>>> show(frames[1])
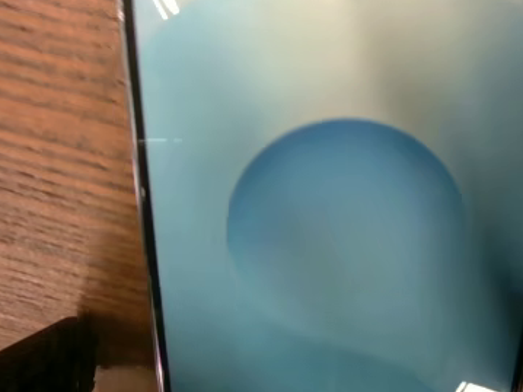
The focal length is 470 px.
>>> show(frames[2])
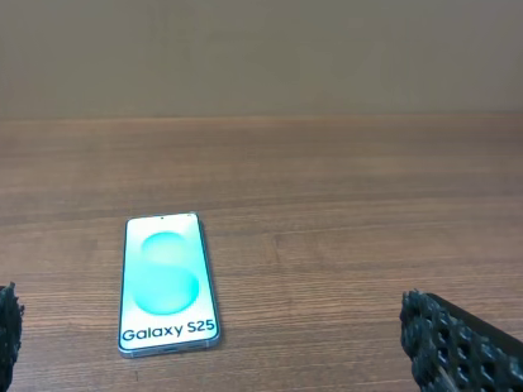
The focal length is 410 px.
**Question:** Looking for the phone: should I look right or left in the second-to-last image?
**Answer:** right

